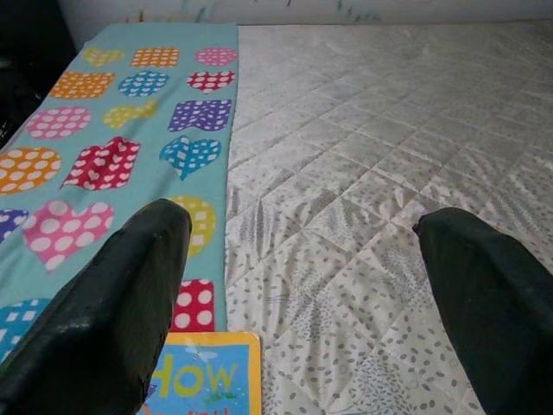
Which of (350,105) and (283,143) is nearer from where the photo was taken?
(283,143)

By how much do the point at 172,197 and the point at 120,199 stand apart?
8.6 centimetres

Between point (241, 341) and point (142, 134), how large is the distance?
50.0 centimetres

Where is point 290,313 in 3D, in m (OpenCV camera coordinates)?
(0.016, 0.139, 0.451)

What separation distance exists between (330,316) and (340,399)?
0.312ft

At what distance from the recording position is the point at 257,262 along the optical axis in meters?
0.508

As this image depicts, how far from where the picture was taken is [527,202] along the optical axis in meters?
0.598

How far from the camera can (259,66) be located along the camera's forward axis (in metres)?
1.001

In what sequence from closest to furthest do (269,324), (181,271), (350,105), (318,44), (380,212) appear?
(181,271) → (269,324) → (380,212) → (350,105) → (318,44)

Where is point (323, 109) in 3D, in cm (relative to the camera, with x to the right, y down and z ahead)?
(10.6, -22.3, 82.8)

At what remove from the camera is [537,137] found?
2.459 feet

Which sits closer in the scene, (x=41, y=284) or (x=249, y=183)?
(x=41, y=284)

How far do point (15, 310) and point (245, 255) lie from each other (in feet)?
0.973

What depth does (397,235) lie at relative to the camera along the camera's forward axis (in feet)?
1.784

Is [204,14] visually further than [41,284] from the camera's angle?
Yes

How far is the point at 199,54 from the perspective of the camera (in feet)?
3.415

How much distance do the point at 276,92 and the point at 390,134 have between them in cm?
30.5

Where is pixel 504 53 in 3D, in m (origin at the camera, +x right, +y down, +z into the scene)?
(0.703, -0.471, 1.101)

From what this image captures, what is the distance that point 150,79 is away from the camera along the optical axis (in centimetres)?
91.2

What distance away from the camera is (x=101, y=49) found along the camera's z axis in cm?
103.8

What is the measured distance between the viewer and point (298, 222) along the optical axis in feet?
1.848

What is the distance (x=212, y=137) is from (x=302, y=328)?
446 millimetres

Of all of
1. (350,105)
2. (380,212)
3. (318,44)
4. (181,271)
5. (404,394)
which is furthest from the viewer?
(318,44)
